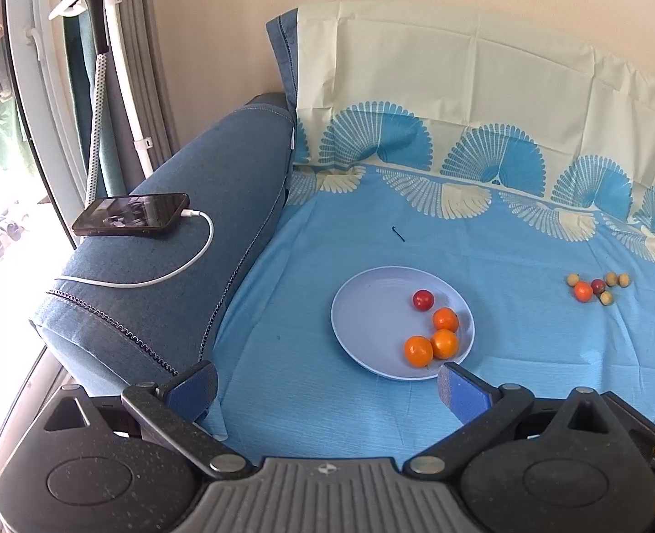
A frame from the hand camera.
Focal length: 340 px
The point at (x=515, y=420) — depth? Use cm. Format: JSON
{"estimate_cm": 7.0}

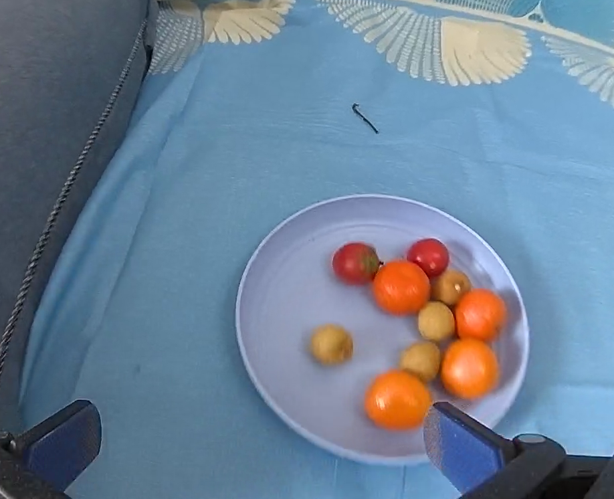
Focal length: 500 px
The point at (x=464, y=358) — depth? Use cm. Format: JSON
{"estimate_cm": 28.9}

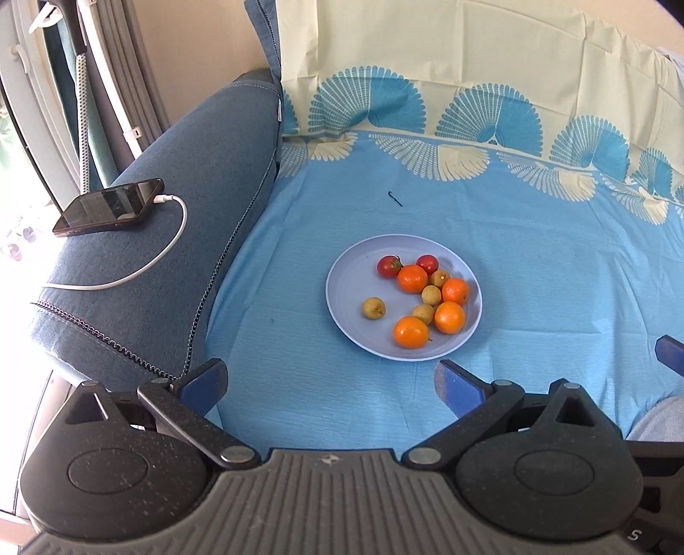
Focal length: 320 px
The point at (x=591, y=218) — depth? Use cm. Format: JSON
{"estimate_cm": 47.6}

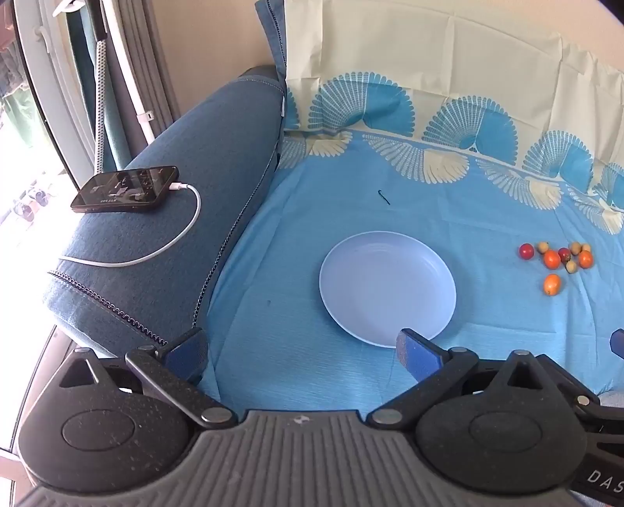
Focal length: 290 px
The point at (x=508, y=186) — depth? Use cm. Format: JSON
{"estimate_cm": 54.8}

